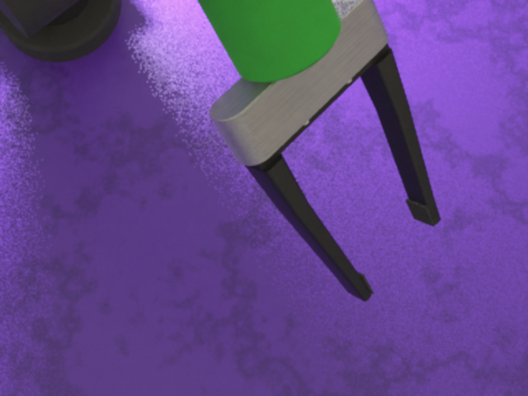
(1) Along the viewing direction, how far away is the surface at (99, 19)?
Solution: approx. 90.2 cm
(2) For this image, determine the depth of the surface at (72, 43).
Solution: approx. 89.4 cm
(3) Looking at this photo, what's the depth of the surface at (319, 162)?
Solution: approx. 89.8 cm
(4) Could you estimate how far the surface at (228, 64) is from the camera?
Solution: approx. 92.7 cm
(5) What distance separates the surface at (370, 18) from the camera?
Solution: approx. 43.0 cm
